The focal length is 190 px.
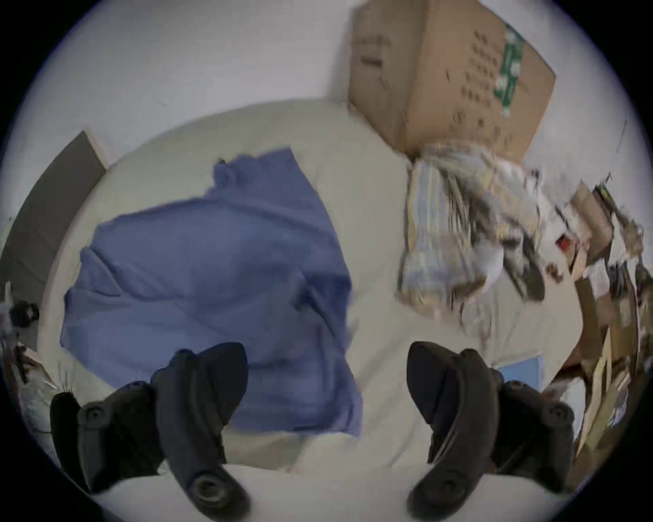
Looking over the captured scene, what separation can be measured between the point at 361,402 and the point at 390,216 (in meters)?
0.267

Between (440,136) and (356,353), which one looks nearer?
(356,353)

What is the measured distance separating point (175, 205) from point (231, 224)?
159 millimetres

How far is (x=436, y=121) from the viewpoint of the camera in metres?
0.342

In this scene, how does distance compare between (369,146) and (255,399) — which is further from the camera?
(369,146)

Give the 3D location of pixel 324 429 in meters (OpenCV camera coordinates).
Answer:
(-0.002, 0.172, 0.149)

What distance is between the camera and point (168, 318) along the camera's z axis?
0.213 meters

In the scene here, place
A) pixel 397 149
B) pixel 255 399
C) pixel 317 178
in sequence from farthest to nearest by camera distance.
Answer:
pixel 397 149 → pixel 317 178 → pixel 255 399

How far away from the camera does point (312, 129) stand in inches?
18.14

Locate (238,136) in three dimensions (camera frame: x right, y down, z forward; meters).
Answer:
(-0.258, -0.367, 0.450)

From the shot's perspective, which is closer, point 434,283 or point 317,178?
point 434,283

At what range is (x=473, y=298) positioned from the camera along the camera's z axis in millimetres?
211

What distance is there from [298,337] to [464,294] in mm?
218

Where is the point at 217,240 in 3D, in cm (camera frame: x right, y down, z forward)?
(-16.3, -3.1, 25.9)

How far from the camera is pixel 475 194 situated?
0.833ft

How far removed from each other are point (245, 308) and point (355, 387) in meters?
0.150

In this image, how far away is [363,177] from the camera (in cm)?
34.7

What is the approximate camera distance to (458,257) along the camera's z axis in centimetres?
22.8

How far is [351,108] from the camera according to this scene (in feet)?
1.969

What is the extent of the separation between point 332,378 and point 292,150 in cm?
44.1

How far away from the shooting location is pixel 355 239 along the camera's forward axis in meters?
0.272

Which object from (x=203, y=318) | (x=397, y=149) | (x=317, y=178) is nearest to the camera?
(x=203, y=318)

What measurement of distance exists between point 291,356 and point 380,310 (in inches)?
4.61
